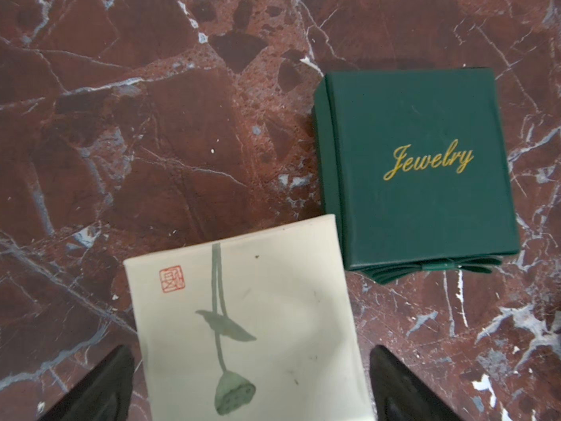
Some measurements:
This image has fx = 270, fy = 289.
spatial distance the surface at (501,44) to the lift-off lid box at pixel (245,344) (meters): 0.232
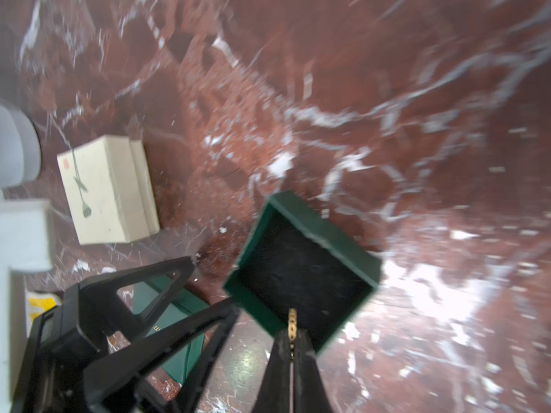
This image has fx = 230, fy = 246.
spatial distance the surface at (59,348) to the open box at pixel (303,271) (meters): 0.143
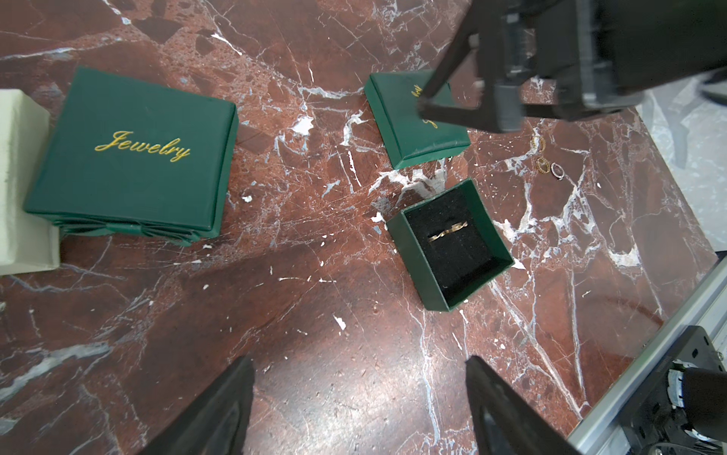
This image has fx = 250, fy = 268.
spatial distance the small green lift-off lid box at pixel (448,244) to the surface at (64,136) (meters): 0.260
